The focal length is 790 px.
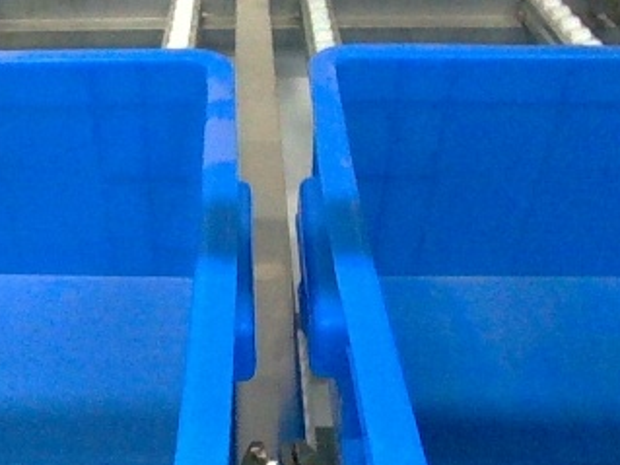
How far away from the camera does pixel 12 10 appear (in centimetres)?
102.7

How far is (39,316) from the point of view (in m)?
0.483

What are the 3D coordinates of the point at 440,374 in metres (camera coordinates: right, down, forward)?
(0.076, 0.084, 0.471)

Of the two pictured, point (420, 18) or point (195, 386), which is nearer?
point (195, 386)

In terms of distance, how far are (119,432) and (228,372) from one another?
20.4cm

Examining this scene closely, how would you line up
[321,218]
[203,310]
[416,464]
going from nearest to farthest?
[416,464] → [203,310] → [321,218]

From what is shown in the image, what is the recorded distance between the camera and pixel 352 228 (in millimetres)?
312

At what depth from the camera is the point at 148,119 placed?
0.449 m

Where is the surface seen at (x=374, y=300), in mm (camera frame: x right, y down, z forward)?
(22, 24, 275)

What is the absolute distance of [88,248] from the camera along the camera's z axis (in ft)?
1.642

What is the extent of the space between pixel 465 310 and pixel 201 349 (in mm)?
296

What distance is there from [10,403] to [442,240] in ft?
0.941

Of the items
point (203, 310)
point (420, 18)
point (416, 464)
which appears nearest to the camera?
point (416, 464)

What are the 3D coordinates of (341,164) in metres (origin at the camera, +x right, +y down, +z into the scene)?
(0.013, -0.030, 0.354)

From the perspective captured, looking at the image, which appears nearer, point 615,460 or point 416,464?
point 416,464

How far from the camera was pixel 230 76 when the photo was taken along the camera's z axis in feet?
1.362

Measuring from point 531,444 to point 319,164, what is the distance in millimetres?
206

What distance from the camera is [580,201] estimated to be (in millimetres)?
511

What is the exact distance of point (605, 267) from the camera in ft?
1.788

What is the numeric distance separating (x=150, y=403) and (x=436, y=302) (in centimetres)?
19.7

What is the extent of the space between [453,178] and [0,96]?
0.891 feet

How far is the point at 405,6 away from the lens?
3.563 ft

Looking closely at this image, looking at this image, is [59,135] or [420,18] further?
[420,18]
